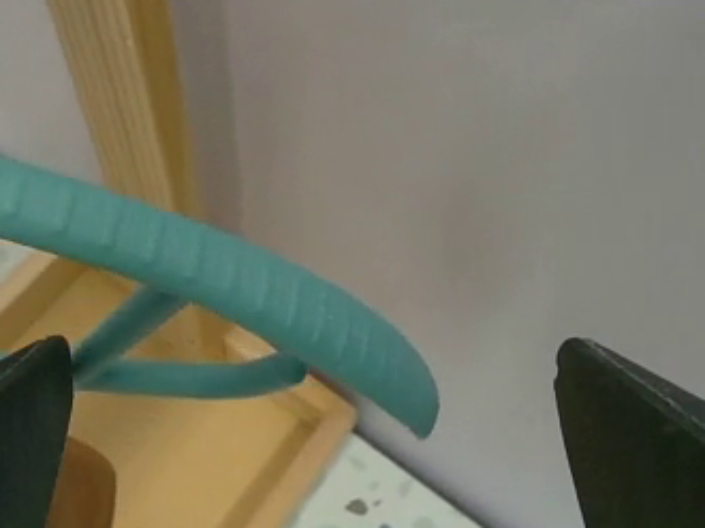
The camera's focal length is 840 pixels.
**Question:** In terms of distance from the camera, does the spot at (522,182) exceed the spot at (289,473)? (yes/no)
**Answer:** No.

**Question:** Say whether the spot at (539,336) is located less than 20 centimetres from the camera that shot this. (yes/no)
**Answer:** No.

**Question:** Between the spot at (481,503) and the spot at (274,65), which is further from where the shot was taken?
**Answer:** The spot at (481,503).

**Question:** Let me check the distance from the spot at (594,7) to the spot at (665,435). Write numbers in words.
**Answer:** Fourteen centimetres.

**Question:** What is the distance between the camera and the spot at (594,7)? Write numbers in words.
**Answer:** Twenty-one centimetres.

